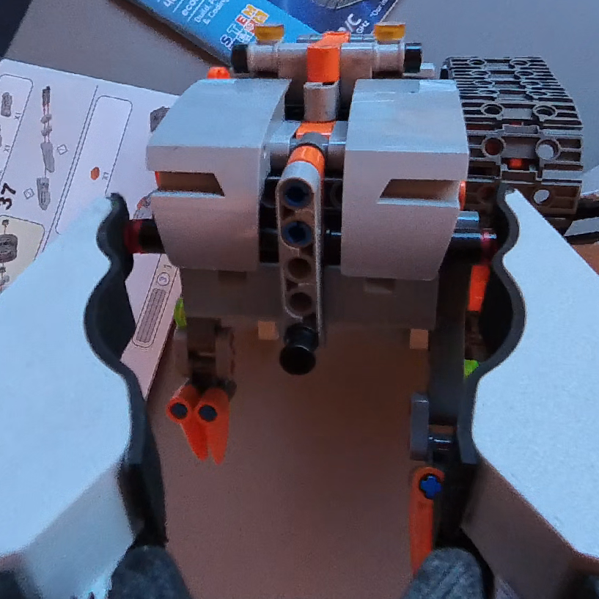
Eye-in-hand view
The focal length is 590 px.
Which is closer to where the photo was taken from, the surface at (320, 411) or the surface at (204, 218)?
Answer: The surface at (204, 218)
Checking: how far is the surface at (392, 356) from the surface at (418, 275)?
Answer: 14.3 centimeters
need distance the surface at (575, 465) to the surface at (219, 324)
Answer: 10.8 centimeters
The surface at (219, 324) — depth?
Answer: 16.4 centimeters
